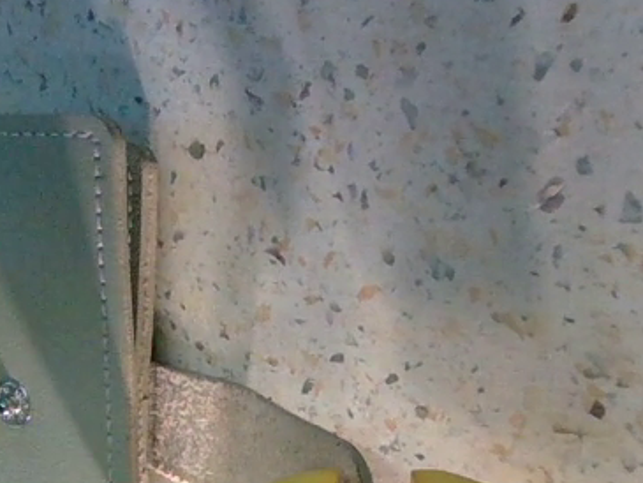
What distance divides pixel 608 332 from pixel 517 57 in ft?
0.120

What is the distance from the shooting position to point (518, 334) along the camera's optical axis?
91mm

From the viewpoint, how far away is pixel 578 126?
0.083 metres

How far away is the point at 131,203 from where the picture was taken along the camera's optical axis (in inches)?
4.55

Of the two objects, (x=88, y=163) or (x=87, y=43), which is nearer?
(x=88, y=163)

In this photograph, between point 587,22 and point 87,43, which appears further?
point 87,43

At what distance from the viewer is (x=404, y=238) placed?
9.9 centimetres

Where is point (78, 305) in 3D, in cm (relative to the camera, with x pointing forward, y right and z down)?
(12.0, -4.1, 1.1)

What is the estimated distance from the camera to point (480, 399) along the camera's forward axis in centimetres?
9.5

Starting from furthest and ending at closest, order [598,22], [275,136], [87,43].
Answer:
[87,43], [275,136], [598,22]

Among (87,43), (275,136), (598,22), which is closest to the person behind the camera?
(598,22)

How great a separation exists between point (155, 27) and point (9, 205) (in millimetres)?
41

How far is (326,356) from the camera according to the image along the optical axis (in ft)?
0.360

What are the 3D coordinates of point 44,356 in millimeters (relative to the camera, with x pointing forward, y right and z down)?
(127, -50, 21)

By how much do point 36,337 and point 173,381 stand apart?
0.085ft

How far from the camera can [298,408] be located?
114 millimetres

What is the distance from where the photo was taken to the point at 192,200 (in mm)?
123

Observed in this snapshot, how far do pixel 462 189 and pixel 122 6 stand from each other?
2.96 inches

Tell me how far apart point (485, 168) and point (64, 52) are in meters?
0.092

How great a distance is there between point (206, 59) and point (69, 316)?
0.164 feet

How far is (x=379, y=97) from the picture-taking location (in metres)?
0.099

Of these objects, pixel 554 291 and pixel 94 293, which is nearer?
pixel 554 291

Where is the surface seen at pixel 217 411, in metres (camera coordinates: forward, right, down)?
(0.122, -0.018, 0.030)
